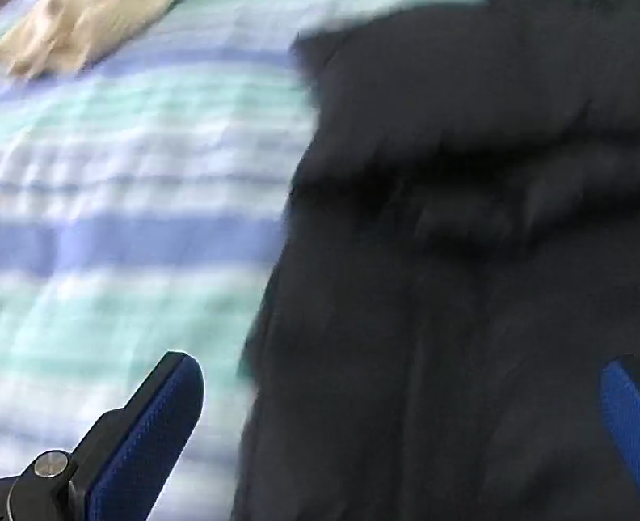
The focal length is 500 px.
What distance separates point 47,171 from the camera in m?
0.328

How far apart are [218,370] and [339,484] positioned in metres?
0.086

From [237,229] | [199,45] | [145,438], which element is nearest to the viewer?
[145,438]

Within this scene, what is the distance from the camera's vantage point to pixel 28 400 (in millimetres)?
216

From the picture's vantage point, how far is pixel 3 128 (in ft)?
1.239

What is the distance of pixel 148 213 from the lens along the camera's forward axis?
28.5cm

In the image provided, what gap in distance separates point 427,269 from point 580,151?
0.106 meters

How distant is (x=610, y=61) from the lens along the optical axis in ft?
0.820

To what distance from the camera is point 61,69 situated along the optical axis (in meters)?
0.428

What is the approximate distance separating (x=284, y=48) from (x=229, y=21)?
95mm

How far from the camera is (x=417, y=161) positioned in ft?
0.823

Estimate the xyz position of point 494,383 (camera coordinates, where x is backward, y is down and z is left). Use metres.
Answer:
(-0.165, 0.044, -0.060)

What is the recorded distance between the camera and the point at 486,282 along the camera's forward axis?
0.675 feet

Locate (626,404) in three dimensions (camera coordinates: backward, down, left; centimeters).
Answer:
(-9.1, 3.3, -6.5)

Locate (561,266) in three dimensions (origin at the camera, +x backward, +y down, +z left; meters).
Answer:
(-0.202, 0.004, -0.106)

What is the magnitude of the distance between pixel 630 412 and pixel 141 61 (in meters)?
0.443

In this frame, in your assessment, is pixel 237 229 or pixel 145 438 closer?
pixel 145 438

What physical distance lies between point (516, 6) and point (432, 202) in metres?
0.266

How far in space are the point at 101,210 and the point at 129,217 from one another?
0.085 ft

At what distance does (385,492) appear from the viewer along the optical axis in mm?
142

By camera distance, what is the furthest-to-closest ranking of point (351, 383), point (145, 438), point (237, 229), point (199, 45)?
1. point (199, 45)
2. point (237, 229)
3. point (351, 383)
4. point (145, 438)

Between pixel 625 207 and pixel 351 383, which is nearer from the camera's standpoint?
pixel 351 383
